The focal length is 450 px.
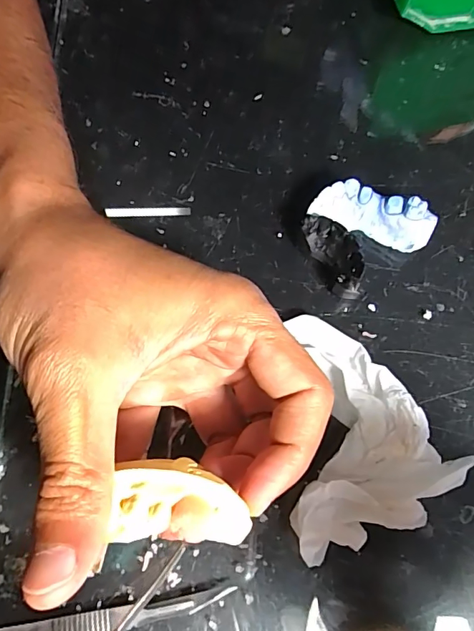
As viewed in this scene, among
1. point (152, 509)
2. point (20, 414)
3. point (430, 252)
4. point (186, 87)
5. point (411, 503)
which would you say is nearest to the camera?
point (152, 509)

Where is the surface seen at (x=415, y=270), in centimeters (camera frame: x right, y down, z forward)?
(9.4, -2.4, 23.9)

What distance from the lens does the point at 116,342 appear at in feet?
0.46

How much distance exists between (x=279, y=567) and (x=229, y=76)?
269 mm

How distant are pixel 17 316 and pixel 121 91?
0.638 feet

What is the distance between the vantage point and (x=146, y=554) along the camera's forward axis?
18.9 centimetres

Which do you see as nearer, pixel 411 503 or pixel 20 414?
pixel 411 503

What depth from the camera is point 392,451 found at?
0.636 feet

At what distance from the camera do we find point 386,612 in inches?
7.28

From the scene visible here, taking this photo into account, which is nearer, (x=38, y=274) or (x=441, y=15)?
(x=38, y=274)

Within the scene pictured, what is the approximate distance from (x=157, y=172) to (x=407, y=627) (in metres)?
0.25

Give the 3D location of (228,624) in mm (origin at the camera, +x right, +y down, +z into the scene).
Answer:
(-4, 124, 182)

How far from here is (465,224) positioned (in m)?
0.25

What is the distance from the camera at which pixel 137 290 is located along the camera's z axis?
5.81 inches

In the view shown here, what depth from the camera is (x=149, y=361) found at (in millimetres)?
147

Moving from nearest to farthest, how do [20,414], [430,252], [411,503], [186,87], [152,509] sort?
1. [152,509]
2. [411,503]
3. [20,414]
4. [430,252]
5. [186,87]

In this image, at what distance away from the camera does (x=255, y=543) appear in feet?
0.63

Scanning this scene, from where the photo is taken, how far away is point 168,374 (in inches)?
7.16

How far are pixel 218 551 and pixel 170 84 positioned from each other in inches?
10.12

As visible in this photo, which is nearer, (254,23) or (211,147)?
(211,147)

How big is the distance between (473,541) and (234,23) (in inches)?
12.65

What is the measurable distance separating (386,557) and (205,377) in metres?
0.11

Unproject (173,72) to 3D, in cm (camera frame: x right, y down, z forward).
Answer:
(-3.9, -14.9, 27.9)
